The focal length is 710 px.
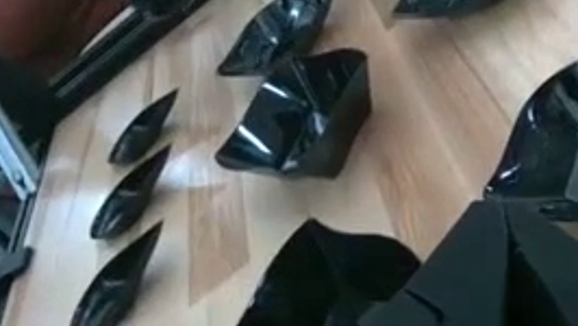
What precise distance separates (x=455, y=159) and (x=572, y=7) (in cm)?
10.4

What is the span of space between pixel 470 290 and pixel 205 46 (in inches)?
25.16

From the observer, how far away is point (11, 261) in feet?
2.157

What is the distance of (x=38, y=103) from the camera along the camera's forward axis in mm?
825

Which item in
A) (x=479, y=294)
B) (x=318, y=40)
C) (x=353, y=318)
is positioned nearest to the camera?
(x=479, y=294)

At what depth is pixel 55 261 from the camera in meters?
0.620

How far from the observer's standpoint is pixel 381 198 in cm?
37.3

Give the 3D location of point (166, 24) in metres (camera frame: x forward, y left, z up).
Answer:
(0.801, 0.129, 0.151)

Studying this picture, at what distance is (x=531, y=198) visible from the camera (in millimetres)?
272

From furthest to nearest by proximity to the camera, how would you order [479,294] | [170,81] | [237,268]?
[170,81]
[237,268]
[479,294]

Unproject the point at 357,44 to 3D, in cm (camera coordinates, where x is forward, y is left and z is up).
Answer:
(49.3, -4.9, 8.3)

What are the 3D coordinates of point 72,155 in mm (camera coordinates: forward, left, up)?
(745, 205, 9)

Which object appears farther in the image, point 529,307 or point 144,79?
point 144,79

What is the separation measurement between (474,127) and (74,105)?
23.07 inches

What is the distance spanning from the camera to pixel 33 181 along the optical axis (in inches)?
30.05

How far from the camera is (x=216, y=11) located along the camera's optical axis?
2.395ft

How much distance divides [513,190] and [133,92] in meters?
0.533

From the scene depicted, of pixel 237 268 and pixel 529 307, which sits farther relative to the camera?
pixel 237 268

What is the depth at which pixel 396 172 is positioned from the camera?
0.376 meters

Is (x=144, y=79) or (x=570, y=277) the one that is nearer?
(x=570, y=277)

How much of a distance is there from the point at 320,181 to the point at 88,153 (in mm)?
362

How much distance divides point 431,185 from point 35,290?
0.383 m

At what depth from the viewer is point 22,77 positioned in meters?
0.806
